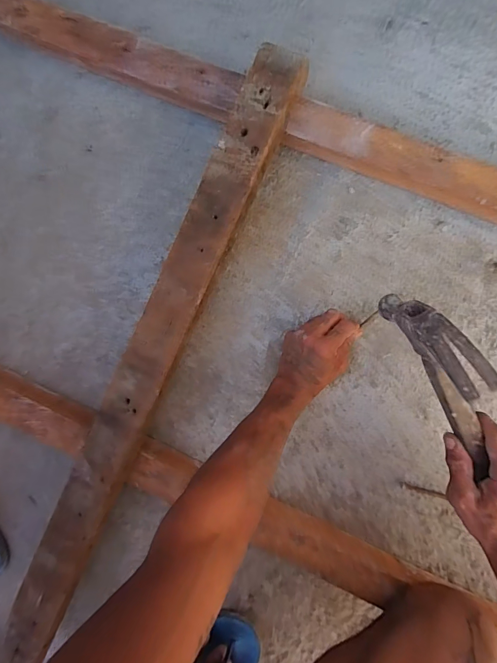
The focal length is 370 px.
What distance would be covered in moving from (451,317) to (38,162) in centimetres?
64.6

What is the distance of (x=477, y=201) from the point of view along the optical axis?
44.0 cm

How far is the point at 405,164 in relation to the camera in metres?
0.444

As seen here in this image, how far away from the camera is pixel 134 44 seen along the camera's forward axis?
478 mm

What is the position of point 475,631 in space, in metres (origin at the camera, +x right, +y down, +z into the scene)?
(0.219, 0.289, 0.381)

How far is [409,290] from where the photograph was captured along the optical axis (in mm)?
495

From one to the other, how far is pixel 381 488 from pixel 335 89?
1.797ft

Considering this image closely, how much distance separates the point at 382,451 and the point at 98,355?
1.415 ft

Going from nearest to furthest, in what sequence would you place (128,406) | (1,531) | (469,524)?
(469,524), (128,406), (1,531)

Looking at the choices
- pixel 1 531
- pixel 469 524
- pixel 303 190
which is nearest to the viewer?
pixel 469 524

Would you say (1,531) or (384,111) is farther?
(1,531)

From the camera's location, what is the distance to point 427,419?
0.502m

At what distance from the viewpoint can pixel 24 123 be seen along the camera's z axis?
1.794 feet

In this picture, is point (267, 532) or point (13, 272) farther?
point (13, 272)

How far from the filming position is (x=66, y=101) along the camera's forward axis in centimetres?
53.2

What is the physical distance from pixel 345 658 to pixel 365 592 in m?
0.080

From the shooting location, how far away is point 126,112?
529 millimetres

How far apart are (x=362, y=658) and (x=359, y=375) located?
0.984ft

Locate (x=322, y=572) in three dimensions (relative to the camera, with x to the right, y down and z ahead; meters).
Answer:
(0.093, 0.303, 0.485)

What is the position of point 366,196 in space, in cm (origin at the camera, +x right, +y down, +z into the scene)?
(15.9, -18.4, 49.5)

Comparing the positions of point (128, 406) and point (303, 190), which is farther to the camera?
point (303, 190)

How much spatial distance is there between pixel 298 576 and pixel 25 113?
0.807 m

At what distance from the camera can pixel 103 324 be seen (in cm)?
54.9
